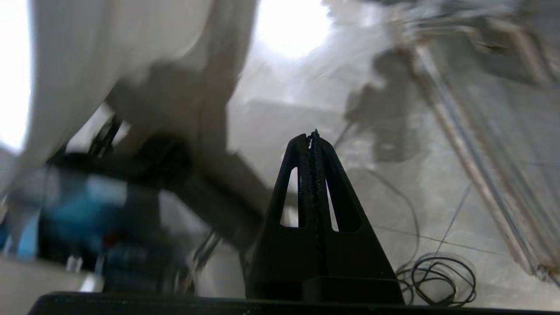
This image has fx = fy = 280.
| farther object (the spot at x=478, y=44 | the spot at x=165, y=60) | The spot at x=165, y=60. |
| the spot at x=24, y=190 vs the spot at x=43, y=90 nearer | The spot at x=43, y=90. |
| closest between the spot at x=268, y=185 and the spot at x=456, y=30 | The spot at x=456, y=30. |
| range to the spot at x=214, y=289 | 44.3cm. |
